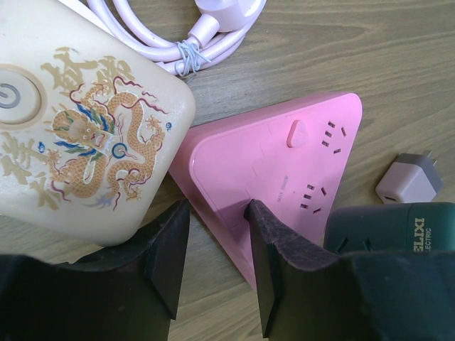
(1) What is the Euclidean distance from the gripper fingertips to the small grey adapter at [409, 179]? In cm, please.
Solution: 17.2 cm.
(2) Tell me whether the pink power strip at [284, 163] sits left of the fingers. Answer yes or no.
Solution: No.
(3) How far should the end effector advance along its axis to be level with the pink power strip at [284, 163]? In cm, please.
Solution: 2.2 cm.
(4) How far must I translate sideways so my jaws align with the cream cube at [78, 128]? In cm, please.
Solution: 3.6 cm to the left.
